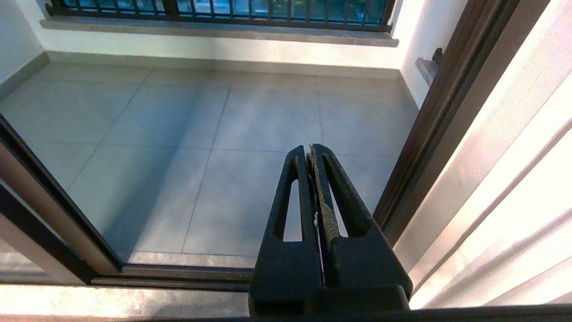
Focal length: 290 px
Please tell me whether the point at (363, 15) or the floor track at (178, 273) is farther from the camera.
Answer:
the point at (363, 15)
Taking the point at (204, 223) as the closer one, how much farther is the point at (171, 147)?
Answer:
~0.29 m
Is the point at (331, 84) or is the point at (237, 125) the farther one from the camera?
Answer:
the point at (331, 84)
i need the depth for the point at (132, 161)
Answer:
~1.43 m
